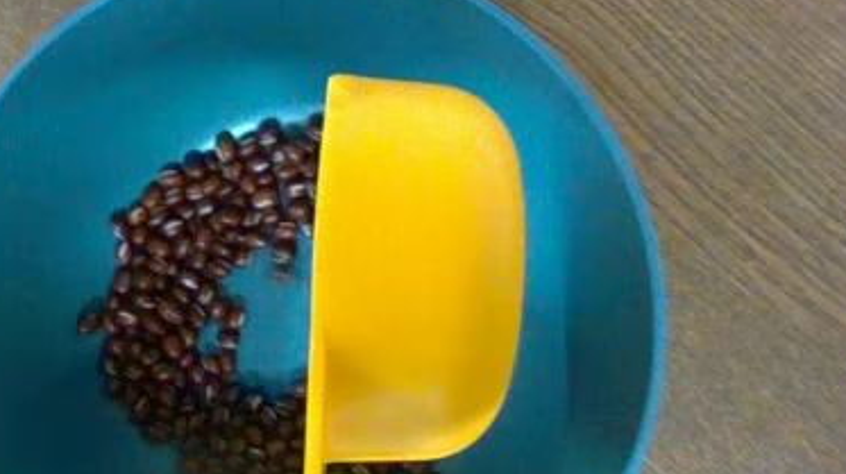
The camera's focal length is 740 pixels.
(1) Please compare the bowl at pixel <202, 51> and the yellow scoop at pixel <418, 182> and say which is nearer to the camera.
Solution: yellow scoop
